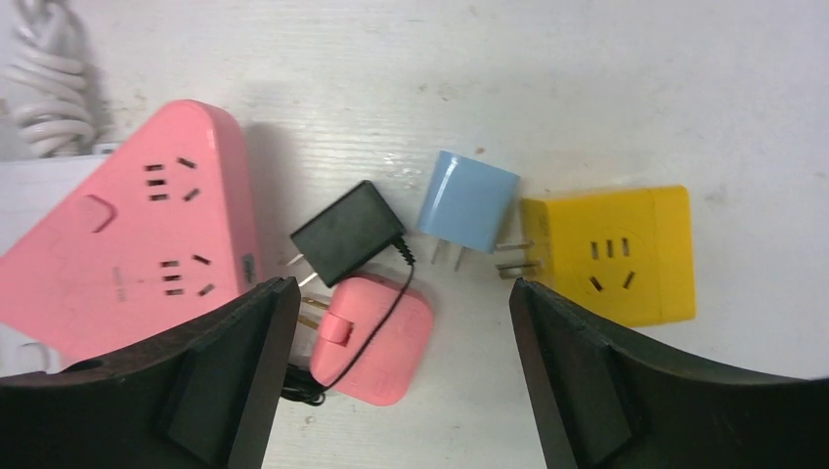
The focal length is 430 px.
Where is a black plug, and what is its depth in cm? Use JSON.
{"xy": [347, 233], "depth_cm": 21.3}
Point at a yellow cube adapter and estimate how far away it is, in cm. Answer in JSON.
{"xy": [611, 254], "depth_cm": 17.7}
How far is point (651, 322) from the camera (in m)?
0.179
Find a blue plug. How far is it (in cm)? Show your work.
Location: (468, 202)
Edge pixels: (424, 200), (499, 227)
Span in the image = √((499 - 424)² + (227 - 200)²) = 80 px
True span ≈ 3.9 cm
Distance = focal length · true span / span in the image = 430 · 3.9 / 80 = 21.0 cm
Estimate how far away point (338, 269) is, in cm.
21.5
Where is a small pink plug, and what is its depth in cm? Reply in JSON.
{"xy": [376, 337], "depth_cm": 22.7}
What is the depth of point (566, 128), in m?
0.229
